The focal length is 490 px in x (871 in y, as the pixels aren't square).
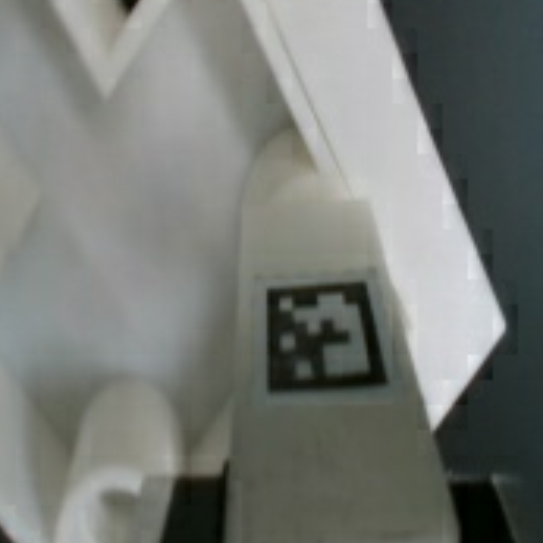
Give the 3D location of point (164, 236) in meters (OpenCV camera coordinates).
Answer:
(-0.032, -0.006, 0.149)

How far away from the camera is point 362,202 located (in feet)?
0.395

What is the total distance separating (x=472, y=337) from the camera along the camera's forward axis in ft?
0.440

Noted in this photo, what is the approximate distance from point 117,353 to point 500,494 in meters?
0.116

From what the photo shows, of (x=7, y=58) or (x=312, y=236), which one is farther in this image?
(x=7, y=58)

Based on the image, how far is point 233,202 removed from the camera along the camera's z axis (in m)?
0.149

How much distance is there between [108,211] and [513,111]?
0.124 meters

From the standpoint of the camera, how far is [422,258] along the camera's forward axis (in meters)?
0.127

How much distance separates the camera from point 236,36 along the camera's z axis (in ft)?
0.450

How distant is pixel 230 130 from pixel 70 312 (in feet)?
0.188

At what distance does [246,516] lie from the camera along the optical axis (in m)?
0.066

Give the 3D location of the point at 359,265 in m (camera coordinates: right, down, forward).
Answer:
(0.016, -0.001, 0.091)

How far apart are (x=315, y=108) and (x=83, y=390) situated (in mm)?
92

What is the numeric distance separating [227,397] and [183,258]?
0.031 m

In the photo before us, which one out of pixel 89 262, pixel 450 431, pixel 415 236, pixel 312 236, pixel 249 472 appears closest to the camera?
pixel 249 472

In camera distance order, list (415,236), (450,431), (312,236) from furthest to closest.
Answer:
(450,431) → (415,236) → (312,236)

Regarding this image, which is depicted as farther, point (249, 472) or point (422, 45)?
point (422, 45)

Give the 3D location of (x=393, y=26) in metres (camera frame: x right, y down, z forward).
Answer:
(0.036, -0.040, 0.142)

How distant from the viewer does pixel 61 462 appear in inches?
6.31

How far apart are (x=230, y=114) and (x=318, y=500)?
88 millimetres

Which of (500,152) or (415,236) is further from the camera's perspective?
(500,152)

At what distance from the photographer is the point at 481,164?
155mm

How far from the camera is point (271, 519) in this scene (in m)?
0.066
